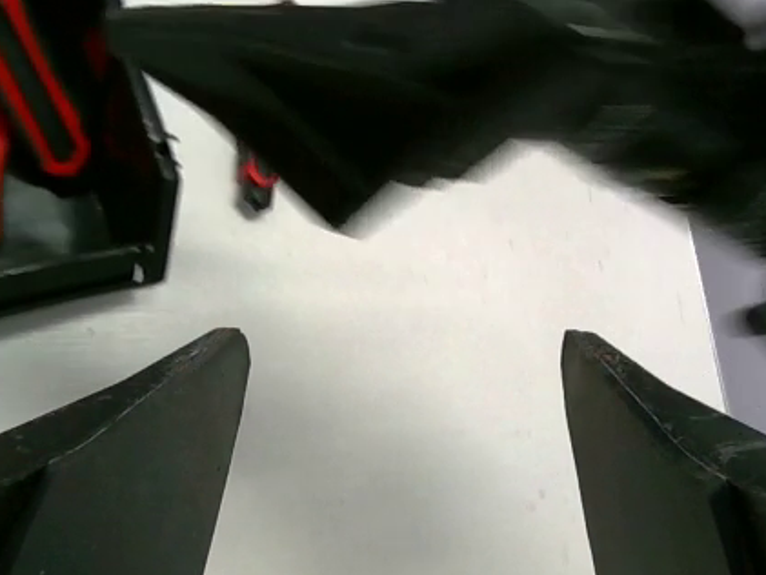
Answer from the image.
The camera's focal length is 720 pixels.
Tool tip moves 13cm along its heading. Still short of the black three-compartment tray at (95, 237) afterwards?
Yep.
right of the claw: the red-and-black folding cutter at (13, 97)?
Nope.
Estimate how far the black three-compartment tray sits to the left or right of the gripper tips. Report lengths in centimetres. Reply in plain English.
Roughly 17.3cm left for the black three-compartment tray.
Distance from the jaw tips to the red-and-black folding cutter at (13, 97) along the approach axis (centimetres)? Reply in plain English.
Approximately 18.8cm.
